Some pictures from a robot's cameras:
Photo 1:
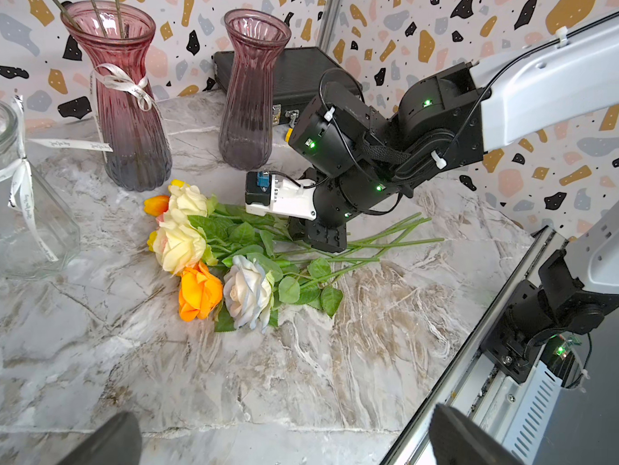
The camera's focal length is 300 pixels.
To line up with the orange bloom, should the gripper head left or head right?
Left
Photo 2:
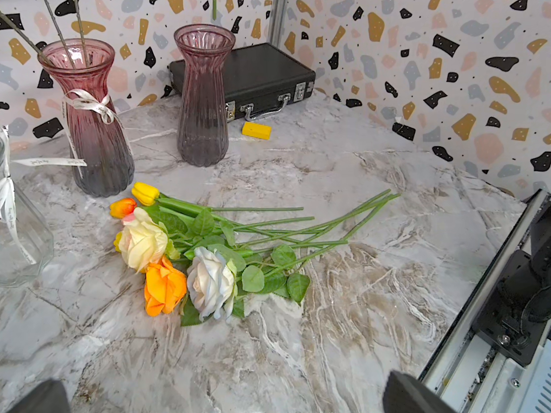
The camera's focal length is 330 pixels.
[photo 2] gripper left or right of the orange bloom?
Right
